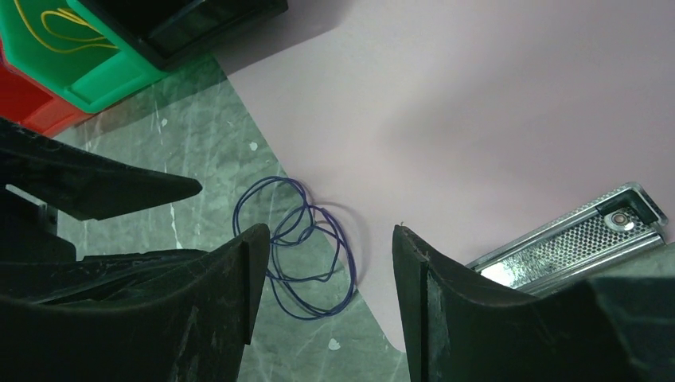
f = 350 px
Operator: At what distance from the camera does pixel (635, 192) appear, in millimetres? Digits only.
Robot: 149
Operator: Can you tell me whether pixel (408, 59) or pixel (278, 189) is closer to the camera?
Robot: pixel (408, 59)
Operator: Depth to pixel (229, 271), please. Give it in millimetres. Digits only.
Robot: 96
Operator: Estimate the distance that separates pixel (278, 189) and pixel (566, 236). Give it in millimetres. Digits only.
Robot: 183
Operator: Find the depth of pixel (566, 236). Give it in millimetres. Digits only.
Robot: 164
Operator: Next, the distance between pixel (229, 271) and pixel (525, 207). Give it in millimetres. Digits only.
Robot: 148
